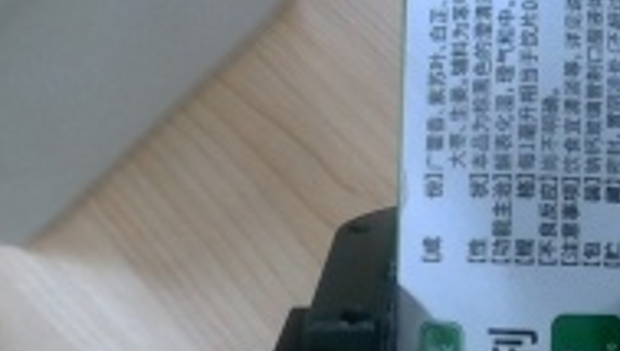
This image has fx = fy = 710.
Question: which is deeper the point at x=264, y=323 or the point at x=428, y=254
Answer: point at x=264, y=323

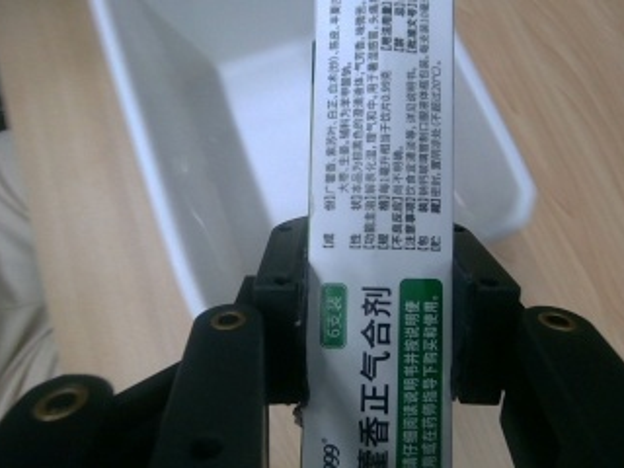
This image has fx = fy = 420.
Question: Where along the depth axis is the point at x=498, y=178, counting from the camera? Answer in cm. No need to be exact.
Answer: 22

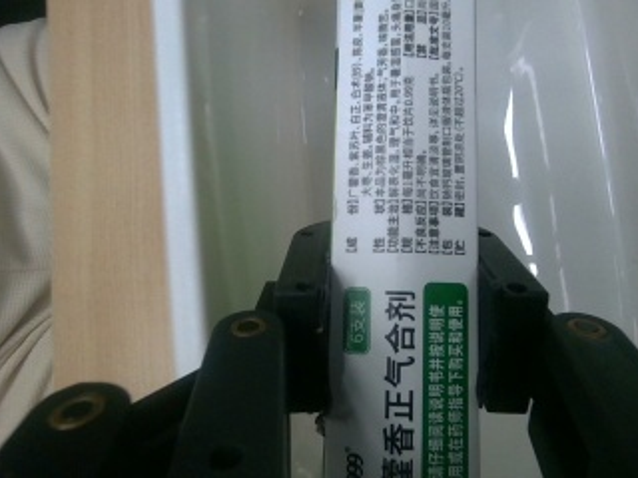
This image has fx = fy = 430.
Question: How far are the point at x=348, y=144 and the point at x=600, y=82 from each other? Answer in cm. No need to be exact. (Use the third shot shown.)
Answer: 19

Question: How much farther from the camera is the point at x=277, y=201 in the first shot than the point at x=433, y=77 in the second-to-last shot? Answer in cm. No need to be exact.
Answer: 19

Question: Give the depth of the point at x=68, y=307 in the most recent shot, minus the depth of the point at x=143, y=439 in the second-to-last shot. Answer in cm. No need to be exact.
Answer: 17

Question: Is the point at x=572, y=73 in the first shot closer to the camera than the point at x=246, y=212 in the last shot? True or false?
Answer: true

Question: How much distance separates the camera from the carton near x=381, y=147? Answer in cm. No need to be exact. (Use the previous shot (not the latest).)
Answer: 9

